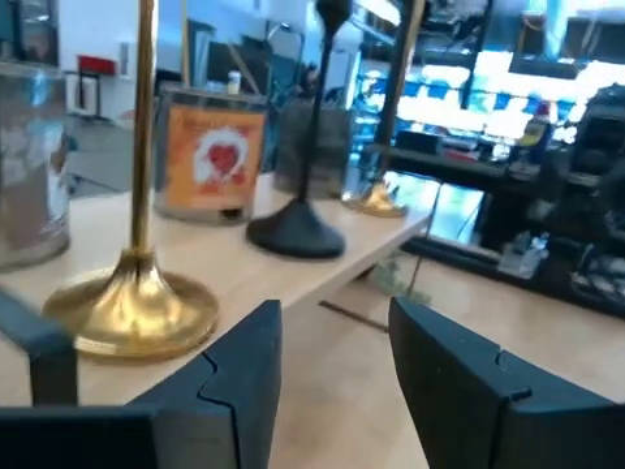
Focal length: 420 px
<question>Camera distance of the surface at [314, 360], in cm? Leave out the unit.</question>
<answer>41.8</answer>
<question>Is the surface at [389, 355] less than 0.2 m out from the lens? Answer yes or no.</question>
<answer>No</answer>
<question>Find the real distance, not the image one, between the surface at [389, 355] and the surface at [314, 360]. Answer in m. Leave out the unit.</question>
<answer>0.086</answer>
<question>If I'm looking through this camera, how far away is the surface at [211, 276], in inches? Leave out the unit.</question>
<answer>8.6</answer>
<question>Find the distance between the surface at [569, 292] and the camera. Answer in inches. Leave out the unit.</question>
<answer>27.0</answer>
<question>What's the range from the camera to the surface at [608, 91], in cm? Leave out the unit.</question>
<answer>57.3</answer>
